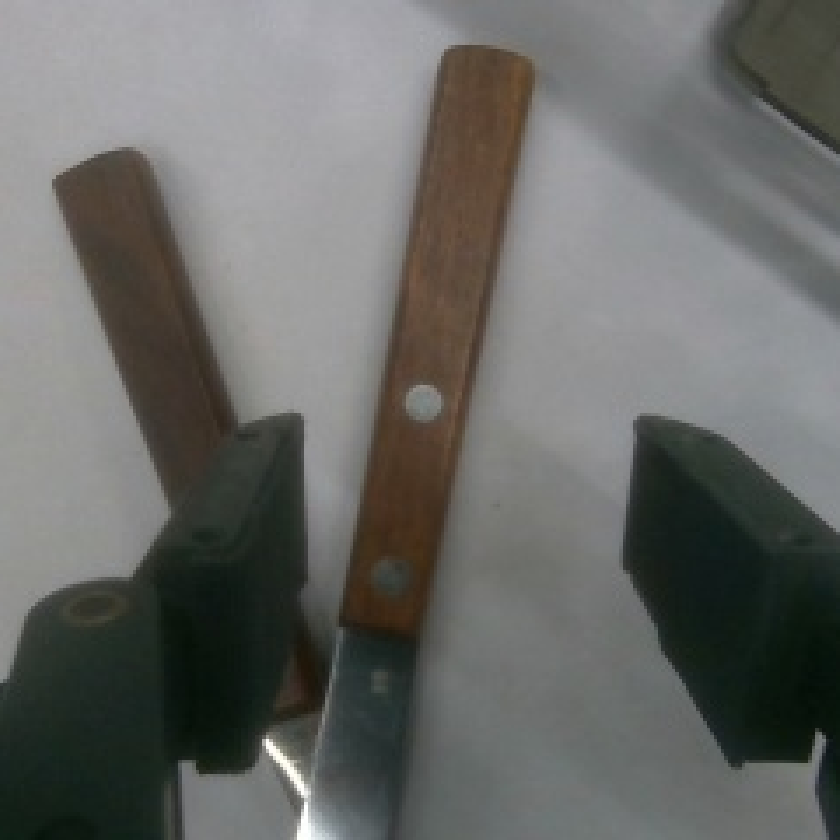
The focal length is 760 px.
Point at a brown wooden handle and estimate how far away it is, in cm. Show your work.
Location: (481, 96)
Edge pixels: (385, 632), (491, 50)
Size in pixels = √((491 - 385)² + (632 - 50)²) = 592 px
True size ≈ 9.6 cm
Depth = focal length · true size / size in pixels = 760 · 9.6 / 592 = 12.3 cm
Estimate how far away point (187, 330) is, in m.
0.124
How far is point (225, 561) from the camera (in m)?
0.067
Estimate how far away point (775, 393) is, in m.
0.129
